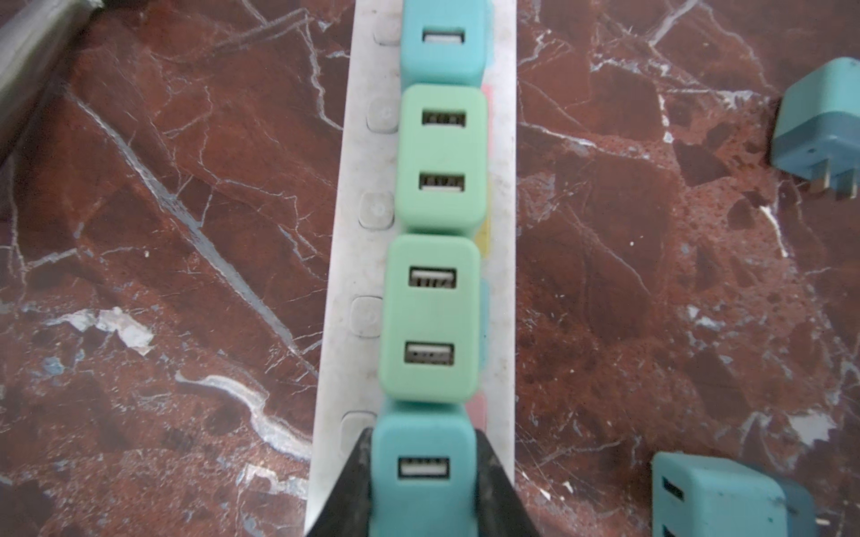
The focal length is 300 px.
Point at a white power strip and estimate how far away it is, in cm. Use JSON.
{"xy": [365, 226], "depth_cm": 12.6}
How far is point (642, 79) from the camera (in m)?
0.173
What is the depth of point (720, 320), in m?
0.152
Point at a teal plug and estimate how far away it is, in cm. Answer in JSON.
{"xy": [425, 441], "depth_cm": 7.2}
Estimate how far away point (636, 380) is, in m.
0.148
